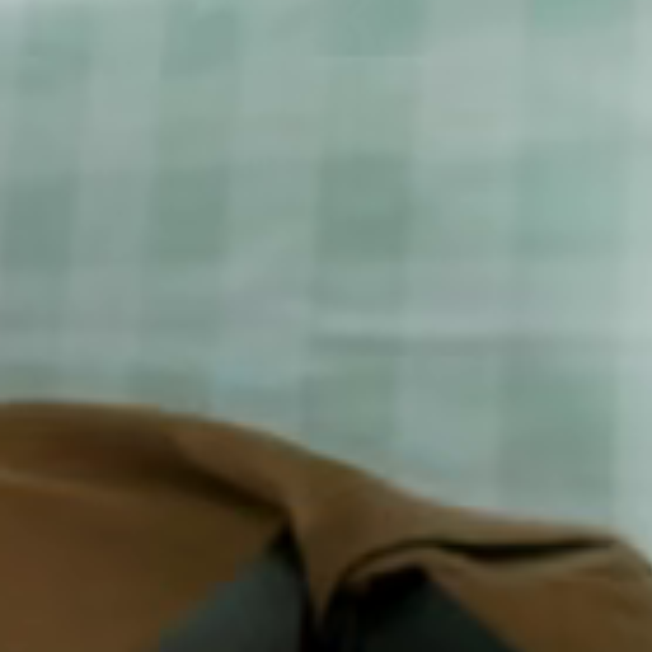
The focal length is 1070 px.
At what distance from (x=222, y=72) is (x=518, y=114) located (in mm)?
126

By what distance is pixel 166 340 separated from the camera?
1.410ft

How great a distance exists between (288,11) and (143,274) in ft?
0.393

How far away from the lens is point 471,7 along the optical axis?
1.280 feet

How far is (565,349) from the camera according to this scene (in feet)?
1.184

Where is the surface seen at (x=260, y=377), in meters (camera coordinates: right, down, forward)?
(-0.025, 0.020, 0.409)

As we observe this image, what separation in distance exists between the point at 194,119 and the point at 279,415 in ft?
0.421

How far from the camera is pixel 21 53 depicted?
484 mm

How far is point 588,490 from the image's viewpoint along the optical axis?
0.351 meters

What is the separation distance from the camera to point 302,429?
399mm

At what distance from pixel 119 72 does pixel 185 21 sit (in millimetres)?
37

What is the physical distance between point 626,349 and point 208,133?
0.618 feet

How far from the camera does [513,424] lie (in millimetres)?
365

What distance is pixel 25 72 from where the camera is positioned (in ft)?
1.578

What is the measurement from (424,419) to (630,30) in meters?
0.150

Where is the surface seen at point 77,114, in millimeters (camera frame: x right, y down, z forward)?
(-108, -91, 466)

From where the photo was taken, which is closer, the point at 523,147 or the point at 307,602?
the point at 307,602

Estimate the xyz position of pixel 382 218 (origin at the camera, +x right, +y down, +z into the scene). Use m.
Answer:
(0.021, -0.040, 0.398)

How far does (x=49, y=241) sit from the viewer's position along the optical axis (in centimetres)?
46.2

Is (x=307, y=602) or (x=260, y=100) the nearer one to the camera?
(x=307, y=602)

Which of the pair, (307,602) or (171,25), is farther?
(171,25)
